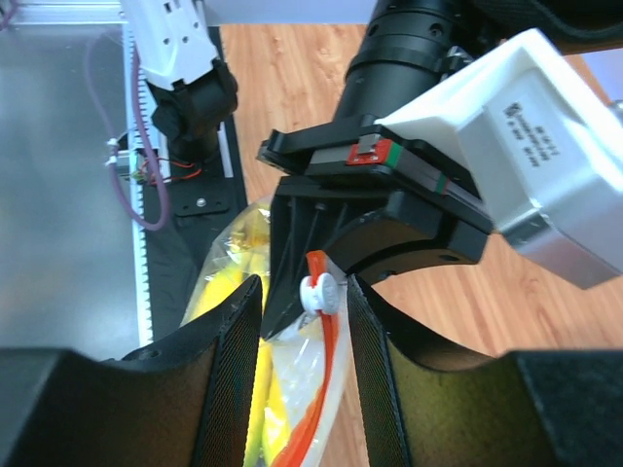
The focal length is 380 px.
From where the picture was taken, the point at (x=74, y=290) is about 41.5 cm away.
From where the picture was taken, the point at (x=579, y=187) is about 7.2 cm away.
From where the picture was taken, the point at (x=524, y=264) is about 52.7 cm away.
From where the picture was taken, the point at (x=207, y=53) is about 37.0 cm away.
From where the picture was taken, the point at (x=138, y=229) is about 45.4 cm away.
